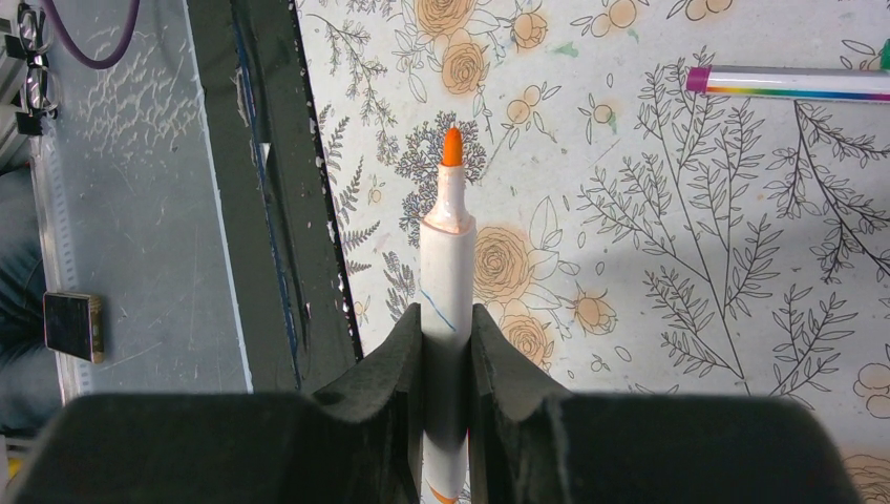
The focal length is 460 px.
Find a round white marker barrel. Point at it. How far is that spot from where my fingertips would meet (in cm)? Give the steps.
Where the fingertips would meet: pixel (446, 313), depth ≈ 14.9 cm
Round white marker barrel: pixel (445, 264), depth ≈ 10.5 cm
Forward = object depth - fingertip depth = 10.5 - 14.9 = -4.4 cm
Right of the fingertips ≈ 0.0 cm
Down from the fingertips ≈ -1.7 cm
Total distance = √(forward² + right² + down²) = √((-4.4)² + 0.0² + (-1.7)²) = 4.7 cm
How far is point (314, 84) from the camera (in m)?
0.31
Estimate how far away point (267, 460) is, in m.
0.03
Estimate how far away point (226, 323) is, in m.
0.38
